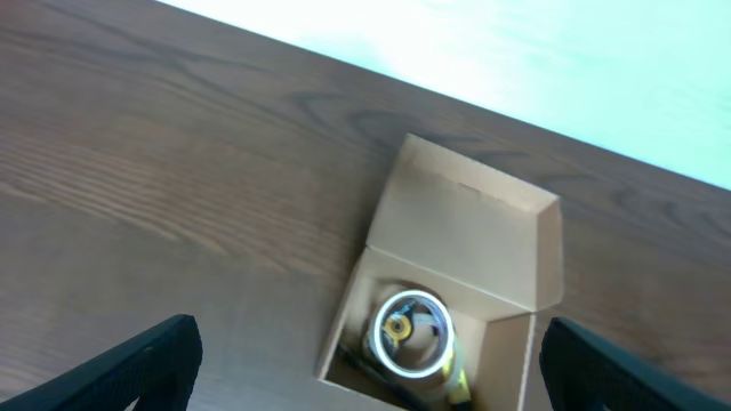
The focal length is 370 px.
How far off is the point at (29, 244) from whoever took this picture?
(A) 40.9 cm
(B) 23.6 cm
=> A
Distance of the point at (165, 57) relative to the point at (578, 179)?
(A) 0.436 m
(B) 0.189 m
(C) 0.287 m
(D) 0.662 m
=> D
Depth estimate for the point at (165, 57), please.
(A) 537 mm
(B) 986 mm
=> A
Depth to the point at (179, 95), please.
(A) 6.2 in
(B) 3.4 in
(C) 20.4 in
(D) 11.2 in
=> C
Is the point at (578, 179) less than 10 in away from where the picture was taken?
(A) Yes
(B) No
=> B
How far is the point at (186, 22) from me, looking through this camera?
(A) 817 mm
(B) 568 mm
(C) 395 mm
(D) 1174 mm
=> B
